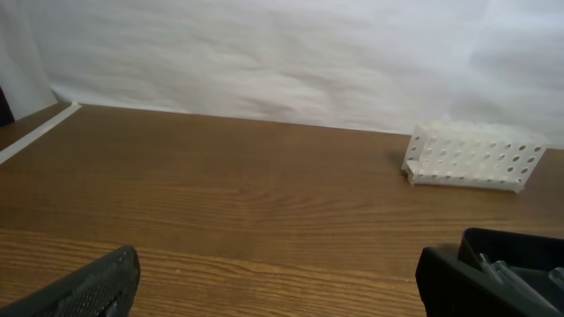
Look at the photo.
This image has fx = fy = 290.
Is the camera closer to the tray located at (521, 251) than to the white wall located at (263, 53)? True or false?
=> True
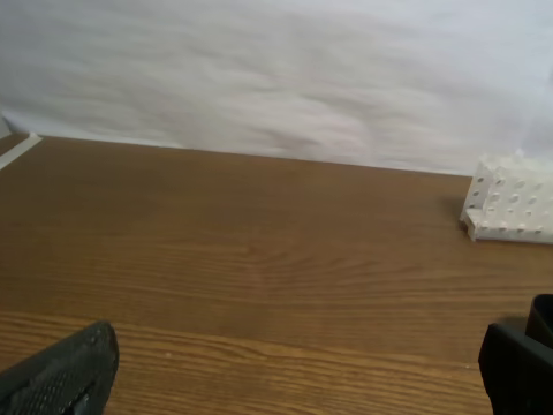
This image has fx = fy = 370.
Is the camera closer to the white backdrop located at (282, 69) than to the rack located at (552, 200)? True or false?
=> False
